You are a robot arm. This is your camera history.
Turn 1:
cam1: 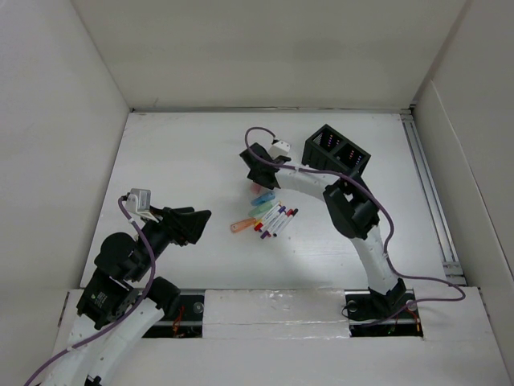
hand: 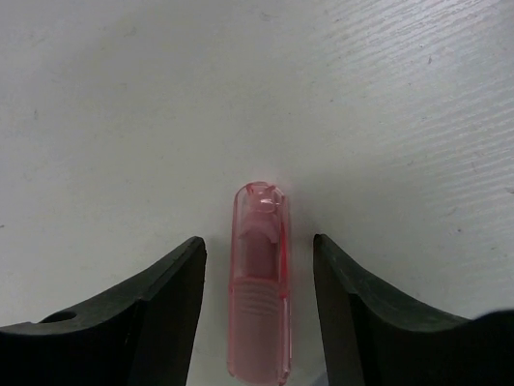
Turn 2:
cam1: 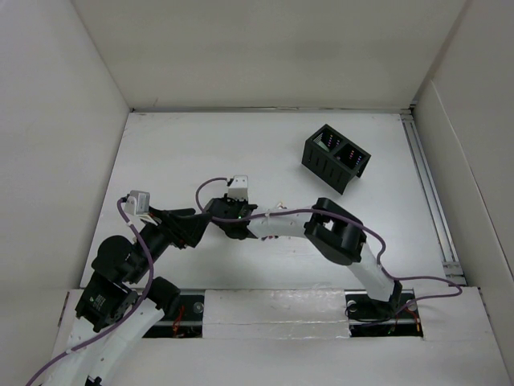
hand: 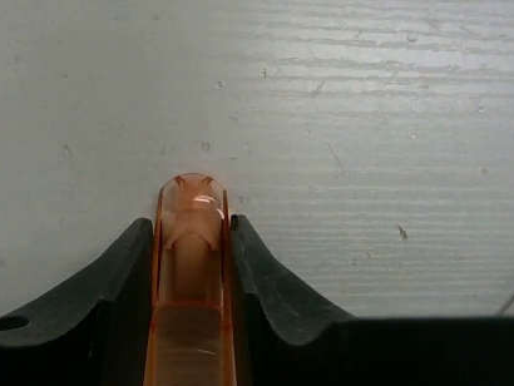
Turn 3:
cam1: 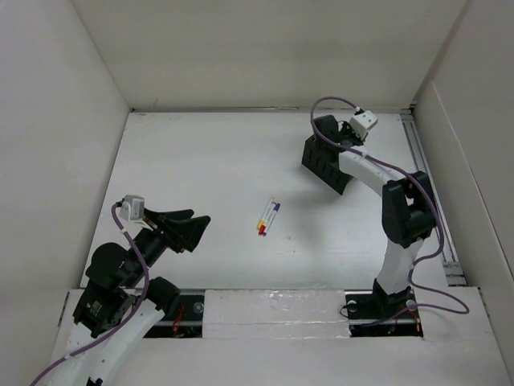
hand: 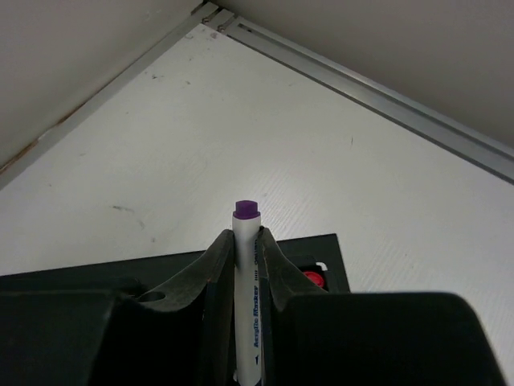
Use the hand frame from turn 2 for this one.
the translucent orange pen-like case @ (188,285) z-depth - 13 cm
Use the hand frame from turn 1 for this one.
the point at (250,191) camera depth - 15 cm
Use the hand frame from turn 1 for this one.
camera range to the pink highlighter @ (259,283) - 15 cm
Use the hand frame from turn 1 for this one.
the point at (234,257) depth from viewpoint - 15 cm
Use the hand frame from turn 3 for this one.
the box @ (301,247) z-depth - 18 cm
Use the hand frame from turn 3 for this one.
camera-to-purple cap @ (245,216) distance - 14 cm
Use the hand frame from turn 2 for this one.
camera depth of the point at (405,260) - 15 cm
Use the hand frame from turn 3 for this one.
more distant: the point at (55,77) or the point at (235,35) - The point at (235,35)
